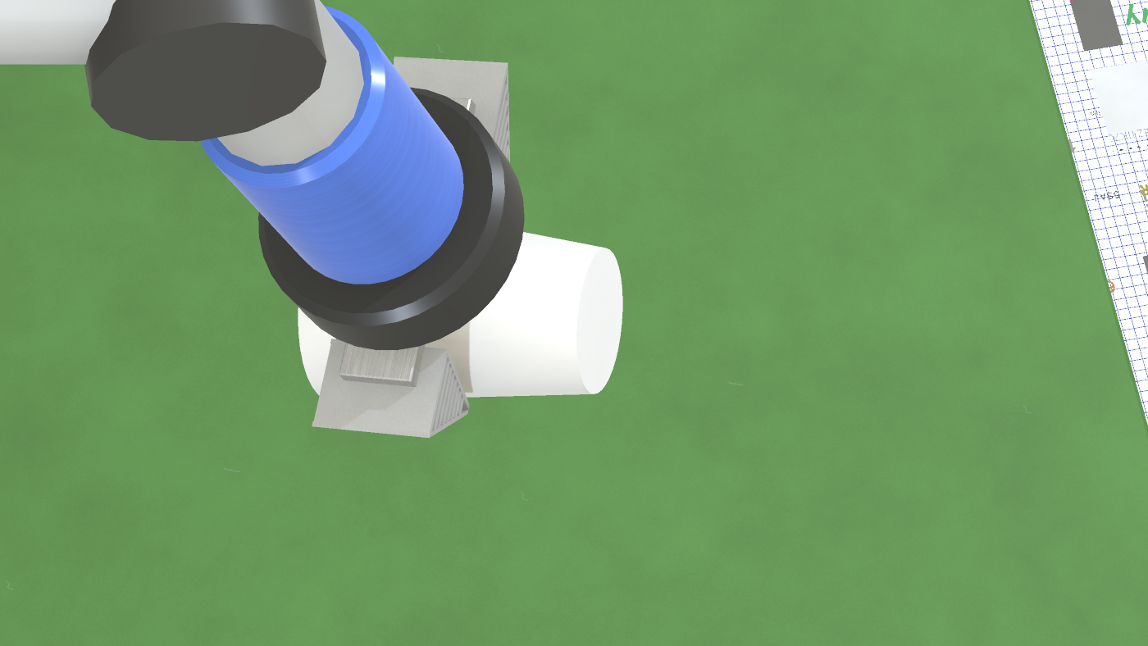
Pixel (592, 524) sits 123 cm from the camera.
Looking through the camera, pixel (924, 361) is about 126 cm away.
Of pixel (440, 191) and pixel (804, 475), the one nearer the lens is pixel (440, 191).
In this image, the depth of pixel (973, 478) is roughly 124 cm.
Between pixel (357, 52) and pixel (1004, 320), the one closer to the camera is pixel (357, 52).
